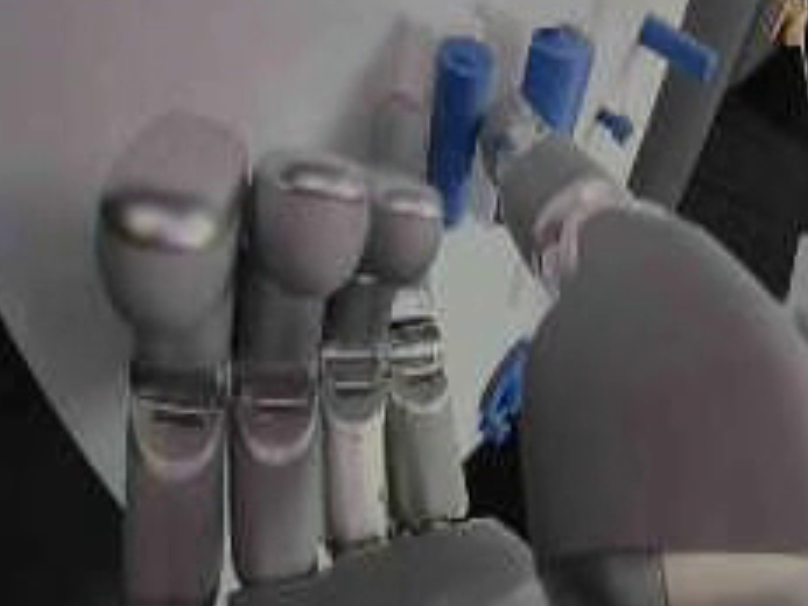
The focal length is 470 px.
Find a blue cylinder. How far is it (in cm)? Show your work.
Pixel: (561, 61)
Endpoints: (524, 69), (586, 83)
Size in the image = √((586 - 524)² + (83 - 69)²) = 64 px
True size ≈ 2.1 cm
Depth = focal length × true size / size in the image = 470 × 2.1 / 64 = 15.4 cm
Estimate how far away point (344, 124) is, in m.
0.127
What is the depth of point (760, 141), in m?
2.201
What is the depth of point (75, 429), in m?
0.099
